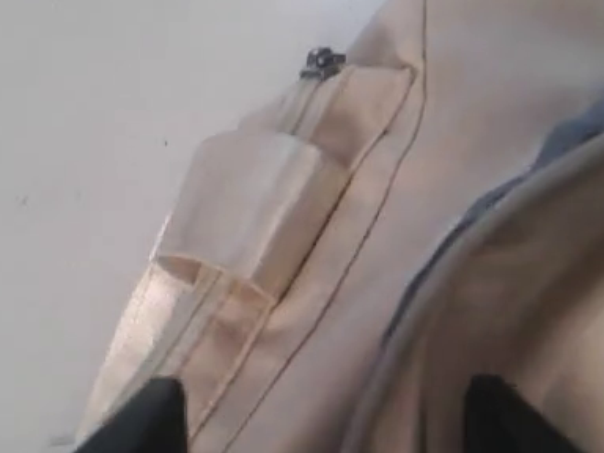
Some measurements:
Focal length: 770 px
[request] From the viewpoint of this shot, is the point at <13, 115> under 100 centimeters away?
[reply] yep
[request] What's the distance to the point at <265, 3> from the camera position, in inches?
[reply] 15.9
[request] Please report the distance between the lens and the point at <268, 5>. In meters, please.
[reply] 0.404
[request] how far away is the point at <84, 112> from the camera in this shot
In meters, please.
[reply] 0.408
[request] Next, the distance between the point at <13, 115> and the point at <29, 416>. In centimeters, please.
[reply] 17.5
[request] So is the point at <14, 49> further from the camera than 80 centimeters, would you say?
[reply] nope
